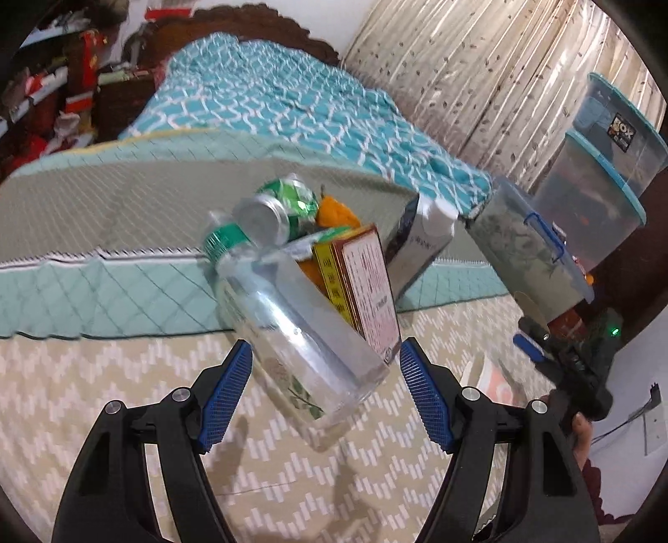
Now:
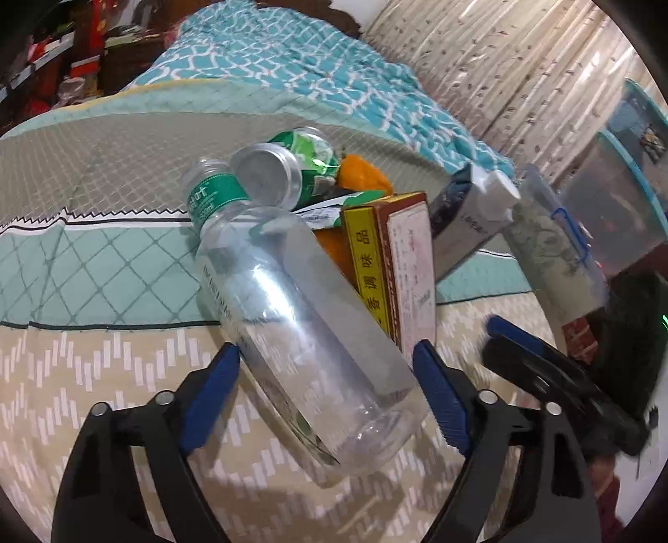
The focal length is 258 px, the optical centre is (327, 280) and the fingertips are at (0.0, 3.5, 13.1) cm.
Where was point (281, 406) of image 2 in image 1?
[284, 387]
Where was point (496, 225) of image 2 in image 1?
[442, 241]
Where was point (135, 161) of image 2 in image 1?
[153, 206]
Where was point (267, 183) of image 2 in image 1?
[263, 224]
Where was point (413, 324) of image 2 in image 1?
[373, 321]
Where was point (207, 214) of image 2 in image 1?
[221, 253]
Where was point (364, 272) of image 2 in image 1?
[331, 286]
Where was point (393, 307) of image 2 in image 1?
[353, 309]
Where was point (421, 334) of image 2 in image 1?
[382, 329]
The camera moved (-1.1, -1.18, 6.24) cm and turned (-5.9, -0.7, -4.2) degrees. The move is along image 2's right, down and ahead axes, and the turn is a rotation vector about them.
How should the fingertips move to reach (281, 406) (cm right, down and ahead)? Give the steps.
Same point in image 1: (284, 387)
Lens distortion: too large to triangulate
Depth ≈ 9.9 cm
Right of the camera ≈ -2.0 cm
Down from the camera ≈ 5.3 cm
From the fingertips = (right, down, depth) - fingertips = (-2.0, 5.3, 9.9) - (0.0, 3.5, 13.1) = (-2.0, 1.8, -3.2) cm
Would closing now pinch that exact spot? maybe
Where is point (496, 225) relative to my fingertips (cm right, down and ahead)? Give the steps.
Same point in image 1: (442, 241)
Lens distortion: too large to triangulate
Depth ≈ 15.3 cm
Right of the camera ≈ 12.2 cm
Down from the camera ≈ -4.0 cm
From the fingertips = (right, down, depth) - fingertips = (12.2, -4.0, 15.3) - (0.0, 3.5, 13.1) = (12.2, -7.5, 2.2) cm
Would closing now pinch that exact spot? no
